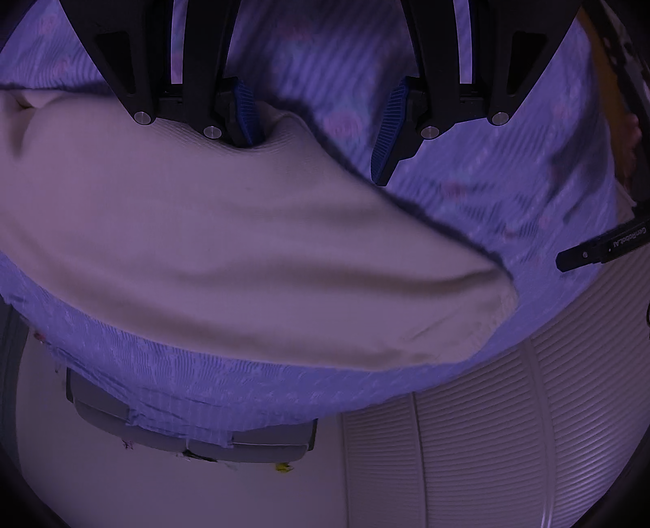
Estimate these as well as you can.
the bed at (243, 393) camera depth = 21.6 in
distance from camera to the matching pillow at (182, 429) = 41.9 in
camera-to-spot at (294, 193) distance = 5.0 in
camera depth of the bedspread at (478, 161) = 5.3 in
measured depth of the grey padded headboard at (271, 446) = 53.4 in
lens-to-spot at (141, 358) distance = 14.9 in
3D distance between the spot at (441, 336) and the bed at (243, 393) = 20.3 in
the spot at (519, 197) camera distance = 5.9 in
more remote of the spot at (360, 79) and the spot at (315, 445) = the spot at (315, 445)
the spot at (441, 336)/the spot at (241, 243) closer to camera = the spot at (241, 243)
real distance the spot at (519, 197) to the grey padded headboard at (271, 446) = 76.8 in
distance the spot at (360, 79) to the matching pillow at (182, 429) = 69.8 in
